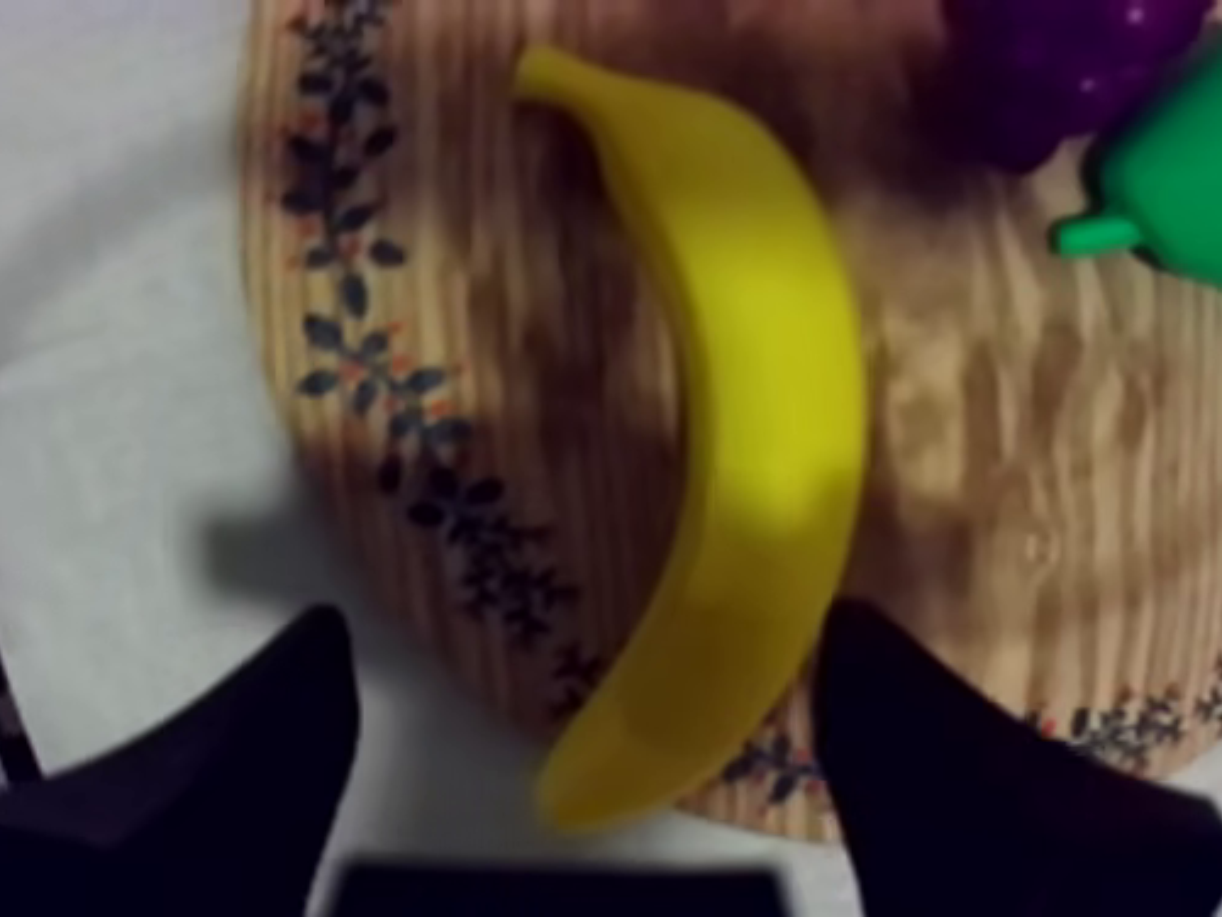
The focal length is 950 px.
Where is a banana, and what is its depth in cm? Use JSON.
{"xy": [720, 208], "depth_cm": 15.1}
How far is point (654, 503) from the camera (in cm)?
18.5
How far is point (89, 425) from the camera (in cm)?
18.4
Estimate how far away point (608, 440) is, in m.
0.18
